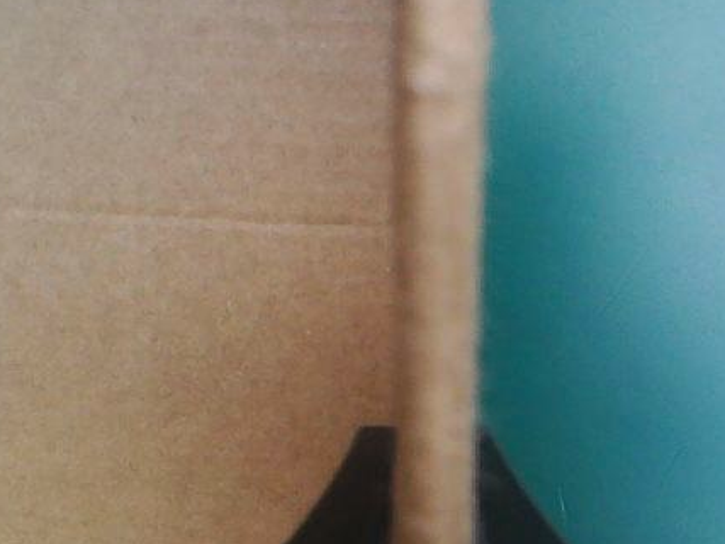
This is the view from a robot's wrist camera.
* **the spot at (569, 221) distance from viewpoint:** 25.2 cm.
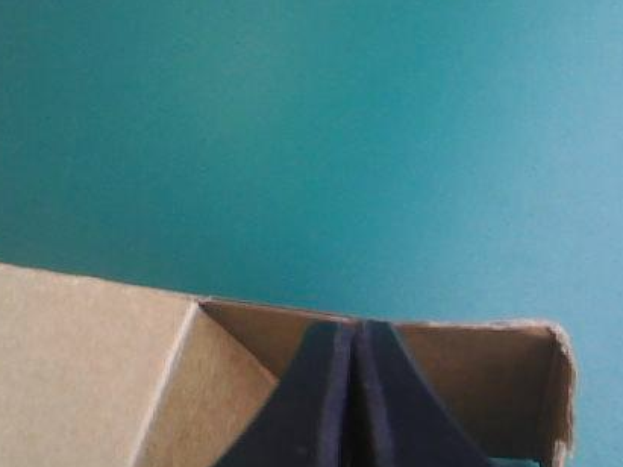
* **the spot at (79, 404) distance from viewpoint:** 20.4 cm.
